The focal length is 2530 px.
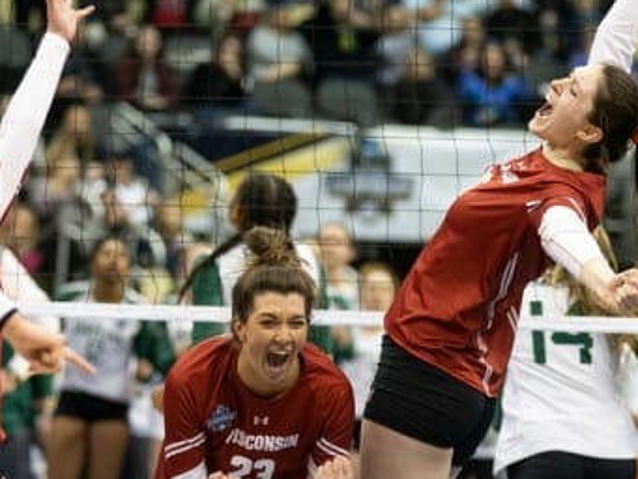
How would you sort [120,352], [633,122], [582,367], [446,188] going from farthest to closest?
[446,188] > [120,352] > [582,367] > [633,122]

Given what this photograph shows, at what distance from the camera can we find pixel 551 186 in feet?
24.3

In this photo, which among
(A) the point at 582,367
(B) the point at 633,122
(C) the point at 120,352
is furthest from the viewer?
(C) the point at 120,352

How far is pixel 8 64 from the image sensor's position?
17.9 meters

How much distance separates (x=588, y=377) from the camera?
9750 millimetres

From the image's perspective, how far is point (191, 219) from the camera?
60.9 feet

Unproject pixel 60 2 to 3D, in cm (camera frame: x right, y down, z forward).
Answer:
(-84, -77, 829)

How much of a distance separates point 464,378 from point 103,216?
9422mm

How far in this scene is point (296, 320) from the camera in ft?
24.6

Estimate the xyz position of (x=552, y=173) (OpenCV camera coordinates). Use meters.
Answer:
(0.70, -0.20, 7.50)

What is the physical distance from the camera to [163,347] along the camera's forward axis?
49.6ft

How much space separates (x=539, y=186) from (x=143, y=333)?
791 centimetres

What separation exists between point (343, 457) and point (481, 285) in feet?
2.18

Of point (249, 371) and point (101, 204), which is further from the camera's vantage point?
point (101, 204)

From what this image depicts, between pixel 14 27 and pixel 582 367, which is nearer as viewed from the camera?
pixel 582 367

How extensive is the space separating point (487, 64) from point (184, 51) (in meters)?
2.83

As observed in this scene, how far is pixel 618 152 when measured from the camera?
7680 mm

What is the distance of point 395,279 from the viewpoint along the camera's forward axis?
17506 mm

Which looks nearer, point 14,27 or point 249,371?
point 249,371

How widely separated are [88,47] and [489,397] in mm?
12530

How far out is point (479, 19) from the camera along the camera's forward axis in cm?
1925

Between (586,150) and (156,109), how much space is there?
38.4 feet

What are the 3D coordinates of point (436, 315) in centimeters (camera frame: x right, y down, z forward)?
(36, 23, 760)
